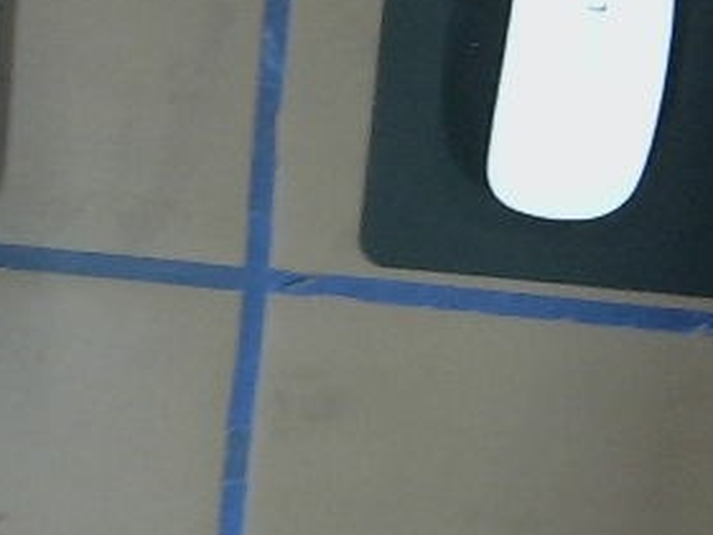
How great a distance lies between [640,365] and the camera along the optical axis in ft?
1.572

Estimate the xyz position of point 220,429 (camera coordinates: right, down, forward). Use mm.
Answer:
(-55, 64, 477)

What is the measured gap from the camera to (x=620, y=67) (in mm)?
424

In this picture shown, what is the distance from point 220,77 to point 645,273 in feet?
0.598

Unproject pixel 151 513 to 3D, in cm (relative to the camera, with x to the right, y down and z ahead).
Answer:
(-8.3, 9.9, 48.5)

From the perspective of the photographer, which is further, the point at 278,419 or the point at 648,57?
the point at 278,419

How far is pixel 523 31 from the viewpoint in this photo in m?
0.419

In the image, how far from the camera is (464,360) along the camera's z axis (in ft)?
1.558

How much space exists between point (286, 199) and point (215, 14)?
0.076 meters

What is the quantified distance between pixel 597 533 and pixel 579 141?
6.60 inches

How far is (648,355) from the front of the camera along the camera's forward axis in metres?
0.478

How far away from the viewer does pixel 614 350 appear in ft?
1.565

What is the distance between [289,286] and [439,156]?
0.077 meters

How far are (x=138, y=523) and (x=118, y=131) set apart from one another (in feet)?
0.529

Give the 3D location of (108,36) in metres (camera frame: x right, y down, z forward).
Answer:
(-0.094, -0.087, 0.434)

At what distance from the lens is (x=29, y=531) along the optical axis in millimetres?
484

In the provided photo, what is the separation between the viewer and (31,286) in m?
0.458

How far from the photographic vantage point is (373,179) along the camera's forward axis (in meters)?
0.453

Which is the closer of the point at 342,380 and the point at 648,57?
the point at 648,57

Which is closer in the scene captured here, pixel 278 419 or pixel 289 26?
pixel 289 26

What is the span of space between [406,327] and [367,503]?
7.5cm
